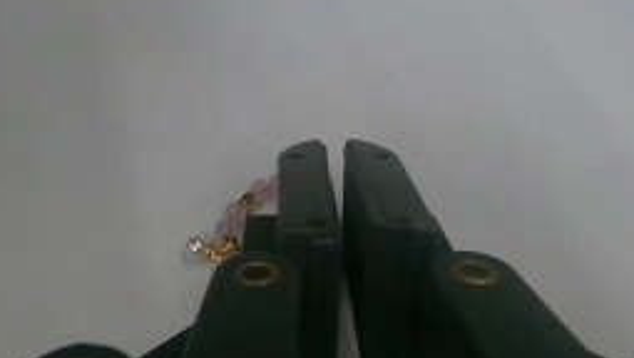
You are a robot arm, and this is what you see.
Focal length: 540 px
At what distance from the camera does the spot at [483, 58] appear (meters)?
0.139 meters.

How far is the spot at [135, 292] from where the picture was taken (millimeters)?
107 millimeters.

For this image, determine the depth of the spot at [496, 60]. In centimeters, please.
13.8 centimeters.

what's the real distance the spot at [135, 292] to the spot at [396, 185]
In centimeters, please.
5.8 centimeters.

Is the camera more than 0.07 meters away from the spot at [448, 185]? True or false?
True.

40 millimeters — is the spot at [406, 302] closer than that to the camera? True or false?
False.

